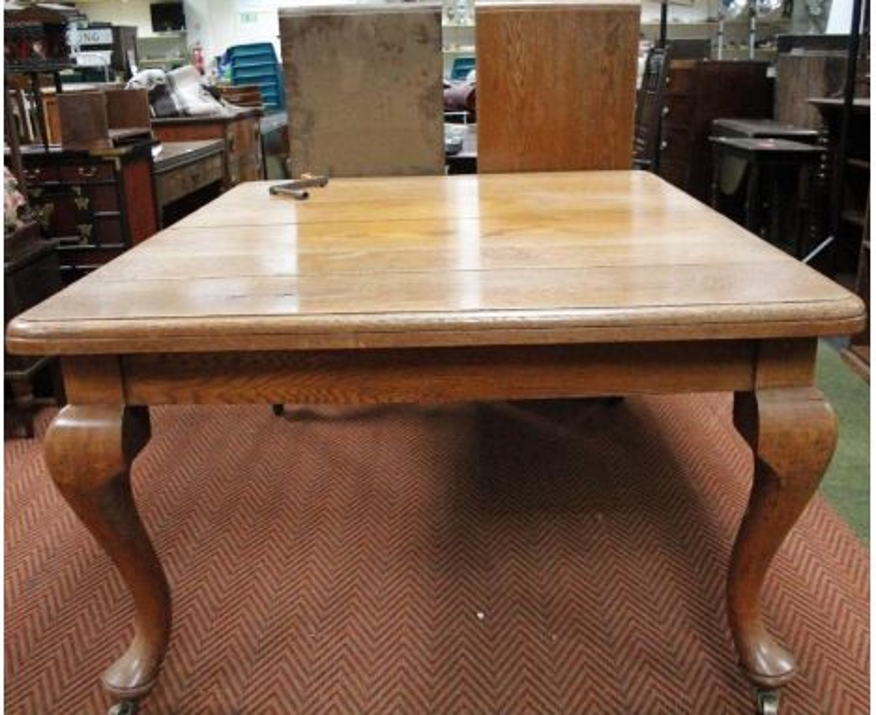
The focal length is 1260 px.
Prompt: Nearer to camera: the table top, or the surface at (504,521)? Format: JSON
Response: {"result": "table top"}

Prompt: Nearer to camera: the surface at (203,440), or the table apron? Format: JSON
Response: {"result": "table apron"}

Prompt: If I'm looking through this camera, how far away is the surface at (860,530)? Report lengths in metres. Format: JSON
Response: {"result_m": 2.48}

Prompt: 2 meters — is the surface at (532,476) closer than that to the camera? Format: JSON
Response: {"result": false}

